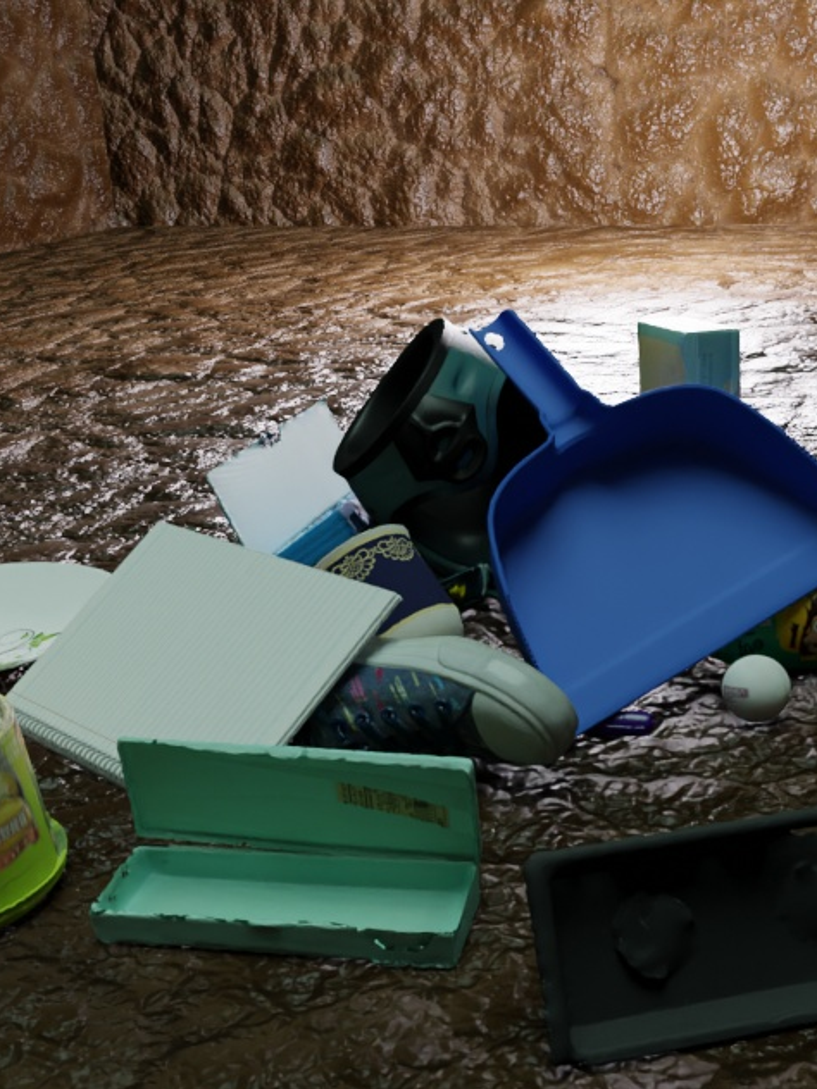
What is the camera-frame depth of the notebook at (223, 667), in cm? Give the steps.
Opposite edges: (8, 696), (394, 602)
Actual size across the line of sight ~ 24.7 cm
Size in the image = sqrt((394 - 8)**2 + (696 - 602)**2) = 397 px
Focal length ~ 1580 px
Depth = focal length * actual size / size in the image = 1580 * 24.7 / 397 = 98.3 cm
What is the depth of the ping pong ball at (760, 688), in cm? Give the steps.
Opposite edges: (720, 688), (791, 688)
Actual size across the line of sight ~ 4.3 cm
Size in the image = 791 - 720 = 71 px
Depth = focal length * actual size / size in the image = 1580 * 4.3 / 71 = 95.7 cm
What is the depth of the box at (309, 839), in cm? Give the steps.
Opposite edges: (116, 868), (477, 896)
Actual size across the line of sight ~ 17.7 cm
Size in the image = sqrt((477 - 116)**2 + (896 - 868)**2) = 362 px
Depth = focal length * actual size / size in the image = 1580 * 17.7 / 362 = 77.3 cm
